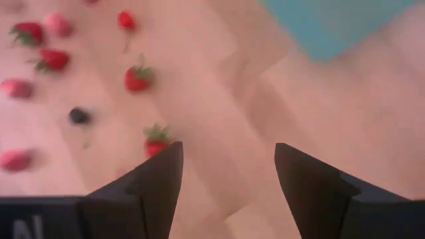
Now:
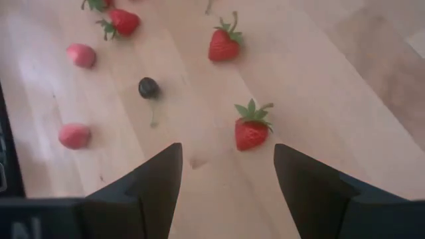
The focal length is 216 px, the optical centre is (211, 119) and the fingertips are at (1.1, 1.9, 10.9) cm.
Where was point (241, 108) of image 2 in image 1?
[148, 130]
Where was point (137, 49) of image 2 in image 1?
[68, 81]
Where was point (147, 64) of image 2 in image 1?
[77, 95]
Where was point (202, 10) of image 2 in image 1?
[120, 50]
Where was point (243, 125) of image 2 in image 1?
[150, 143]
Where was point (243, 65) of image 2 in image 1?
[155, 94]
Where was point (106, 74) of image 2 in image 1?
[42, 104]
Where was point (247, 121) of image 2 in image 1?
[153, 140]
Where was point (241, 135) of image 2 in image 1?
[149, 150]
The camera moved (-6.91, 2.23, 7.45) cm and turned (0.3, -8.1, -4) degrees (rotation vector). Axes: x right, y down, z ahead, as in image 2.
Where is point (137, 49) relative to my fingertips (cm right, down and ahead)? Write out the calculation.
Match in image 1: (68, 81)
Lens distortion: small
Corrected for the turn = (68, 81) rotated by (-0.3, 8.1, 4) degrees = (111, 77)
Disparity in y = 77 - 49 = 28 px
Pixels from centre = 77 - 119 = -42 px
Depth = (focal length * move down - pixels from centre * move ahead) / disparity = (216 * 2.23 - (-42) * 7.45) / 28 = (481.68 - (-312.9)) / 28 = 794.58 / 28 = 28.4 cm
Right of the camera: about -9.9 cm
Down from the camera: about -9.3 cm
From the fingertips = (right, down, depth) - fingertips = (-9.9, -9.3, 28.4) - (1.1, 1.9, 10.9) = (-11.0, -11.2, 17.5) cm
If I closed now, would that point be between the fingertips? no
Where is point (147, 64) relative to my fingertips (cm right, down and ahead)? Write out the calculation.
Match in image 1: (77, 95)
Lens distortion: small
Corrected for the turn = (77, 95) rotated by (-0.3, 8.1, 4) degrees = (118, 90)
Disparity in x = 118 - 147 = -29 px
Pixels from centre = 118 - 211 = -93 px
Depth = (focal length * move right - pixels from centre * move ahead) / disparity = (216 * (-6.91) - (-93) * 7.45) / (-29) = (-1492.56 - (-692.85)) / (-29) = -799.71 / (-29) = 27.6 cm
Right of the camera: about -8.3 cm
Down from the camera: about -7.0 cm
From the fingertips = (right, down, depth) - fingertips = (-8.3, -7.0, 27.6) - (1.1, 1.9, 10.9) = (-9.4, -8.9, 16.7) cm
If I closed now, would that point be between the fingertips? no
